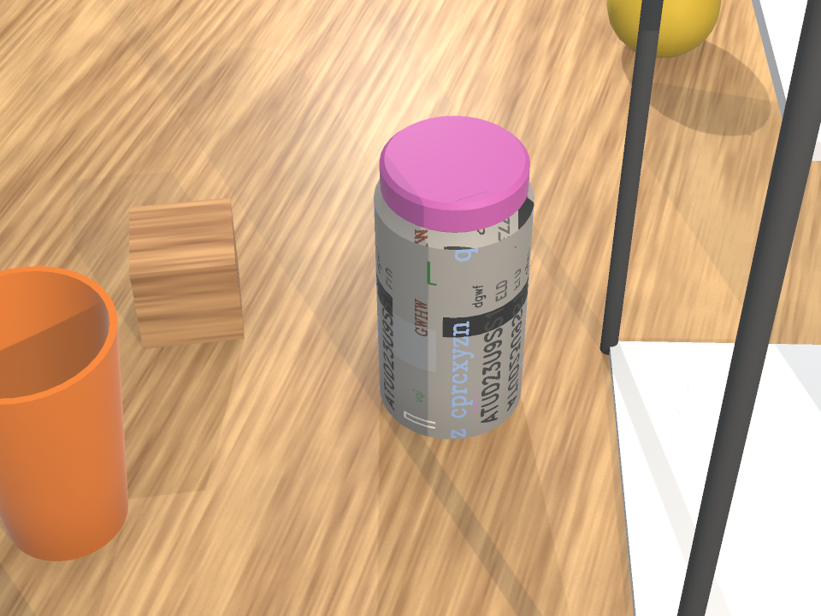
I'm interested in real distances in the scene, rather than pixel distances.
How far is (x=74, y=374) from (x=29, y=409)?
7.9cm

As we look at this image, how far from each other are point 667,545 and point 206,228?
0.260 meters

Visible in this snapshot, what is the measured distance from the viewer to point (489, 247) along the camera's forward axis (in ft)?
1.882

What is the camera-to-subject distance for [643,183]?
789 mm

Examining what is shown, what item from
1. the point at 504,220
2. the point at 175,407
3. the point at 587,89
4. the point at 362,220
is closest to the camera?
the point at 504,220

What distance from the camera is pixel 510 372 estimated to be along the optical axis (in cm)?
63.6

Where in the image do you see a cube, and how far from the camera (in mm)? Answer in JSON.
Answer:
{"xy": [185, 273], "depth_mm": 670}

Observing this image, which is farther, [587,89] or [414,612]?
[587,89]

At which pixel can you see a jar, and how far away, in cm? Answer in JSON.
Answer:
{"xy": [452, 275], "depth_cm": 58.0}

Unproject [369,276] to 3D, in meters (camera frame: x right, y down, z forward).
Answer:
(-0.021, -0.016, 0.736)

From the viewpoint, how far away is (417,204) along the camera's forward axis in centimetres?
56.3

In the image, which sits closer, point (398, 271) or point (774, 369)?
point (398, 271)

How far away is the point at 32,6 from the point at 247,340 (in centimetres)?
34.1

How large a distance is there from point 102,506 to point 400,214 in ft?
0.567

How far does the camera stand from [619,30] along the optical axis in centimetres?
85.6

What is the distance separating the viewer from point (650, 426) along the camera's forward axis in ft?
2.148

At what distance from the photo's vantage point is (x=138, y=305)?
2.230 feet

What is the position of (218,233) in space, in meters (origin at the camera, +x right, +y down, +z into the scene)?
(-0.091, -0.035, 0.686)

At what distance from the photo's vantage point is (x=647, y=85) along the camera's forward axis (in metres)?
0.587
